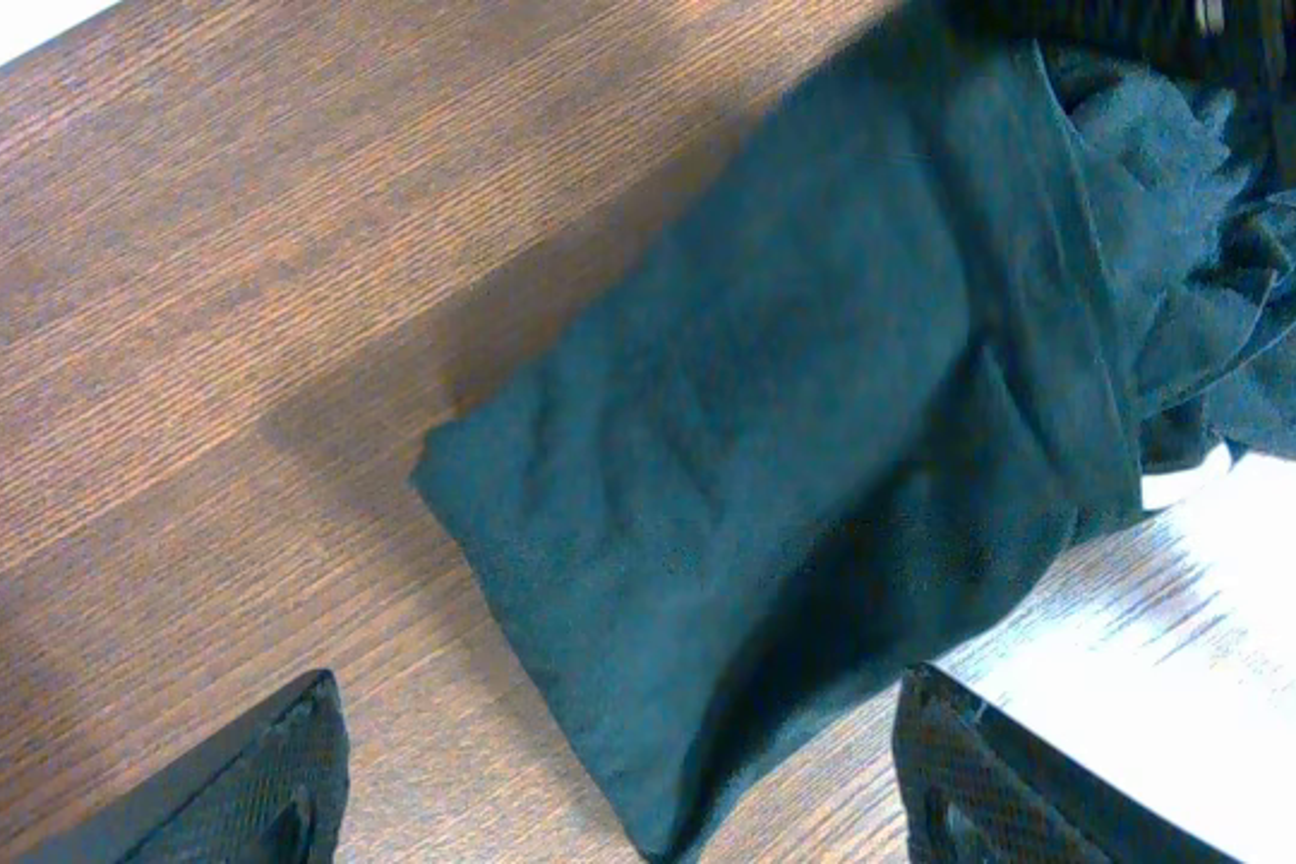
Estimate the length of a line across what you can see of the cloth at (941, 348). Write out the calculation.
Physical span ≈ 32.5 cm
Endpoints: (495, 613), (1269, 154)
Apparent span = √((1269 - 495)² + (613 - 154)²) = 900 px
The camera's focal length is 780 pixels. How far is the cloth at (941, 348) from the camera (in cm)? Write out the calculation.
Depth = focal length × physical span / apparent span = 780 × 32.5 / 900 = 28.2 cm
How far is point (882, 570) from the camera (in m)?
0.271
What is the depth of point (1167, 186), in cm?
27.9
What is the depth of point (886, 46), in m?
0.272
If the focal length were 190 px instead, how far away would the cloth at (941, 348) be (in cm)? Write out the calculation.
Depth = focal length × physical span / apparent span = 190 × 32.5 / 900 = 6.9 cm
